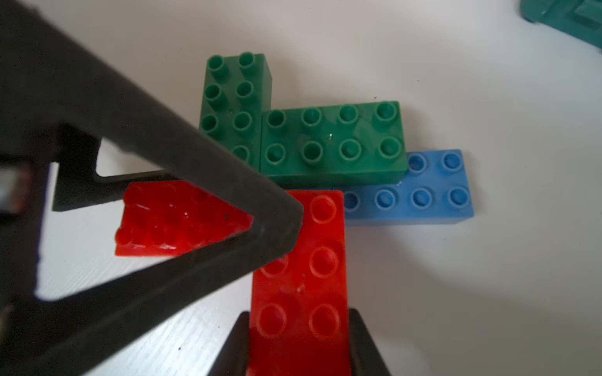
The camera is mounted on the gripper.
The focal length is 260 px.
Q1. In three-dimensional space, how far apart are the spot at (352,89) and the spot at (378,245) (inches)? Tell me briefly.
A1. Roughly 3.5 in in a straight line.

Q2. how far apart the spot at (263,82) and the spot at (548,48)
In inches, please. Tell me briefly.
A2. Around 6.8 in.

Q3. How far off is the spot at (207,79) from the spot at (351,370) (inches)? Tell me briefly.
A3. Estimated: 5.3 in.

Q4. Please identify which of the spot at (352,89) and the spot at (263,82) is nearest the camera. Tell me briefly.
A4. The spot at (263,82).

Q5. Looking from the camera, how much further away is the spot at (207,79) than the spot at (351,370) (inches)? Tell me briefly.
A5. Looks like 2.1 in.

